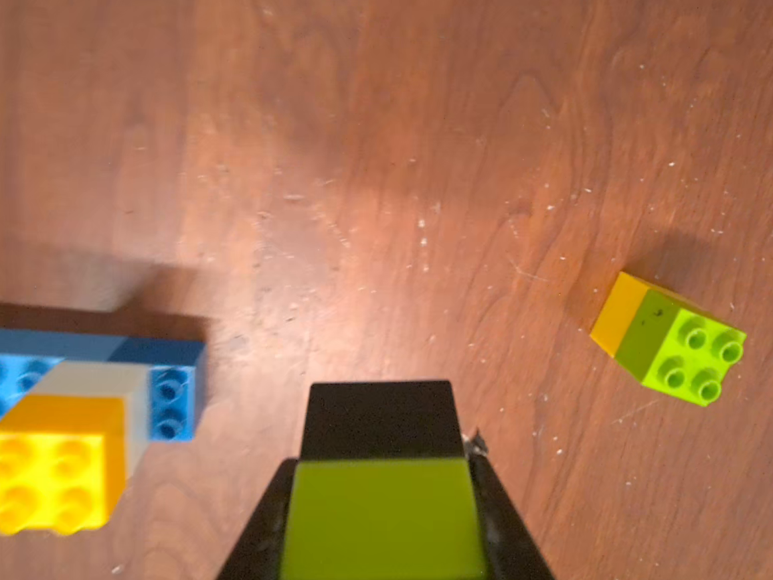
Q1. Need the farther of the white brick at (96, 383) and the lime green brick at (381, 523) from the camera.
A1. the white brick

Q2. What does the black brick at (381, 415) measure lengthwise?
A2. 3.0 cm

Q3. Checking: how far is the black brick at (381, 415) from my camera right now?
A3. 8.9 cm

